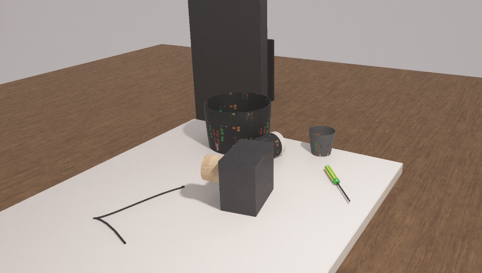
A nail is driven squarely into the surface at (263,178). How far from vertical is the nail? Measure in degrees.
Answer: 90 deg
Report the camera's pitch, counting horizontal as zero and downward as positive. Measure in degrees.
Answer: 22 deg
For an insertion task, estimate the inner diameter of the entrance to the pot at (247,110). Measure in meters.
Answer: 0.176 m
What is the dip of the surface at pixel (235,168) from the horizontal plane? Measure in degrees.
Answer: 90 deg
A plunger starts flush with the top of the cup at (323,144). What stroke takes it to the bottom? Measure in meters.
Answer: 0.058 m
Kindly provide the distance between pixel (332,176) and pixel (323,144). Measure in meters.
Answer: 0.128 m
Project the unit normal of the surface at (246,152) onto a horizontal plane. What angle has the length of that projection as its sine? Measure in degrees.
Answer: 0 deg
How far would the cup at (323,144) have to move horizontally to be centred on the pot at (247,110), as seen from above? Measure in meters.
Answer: 0.227 m
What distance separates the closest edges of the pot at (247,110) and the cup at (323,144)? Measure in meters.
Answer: 0.106 m
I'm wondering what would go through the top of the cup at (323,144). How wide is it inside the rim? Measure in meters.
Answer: 0.066 m
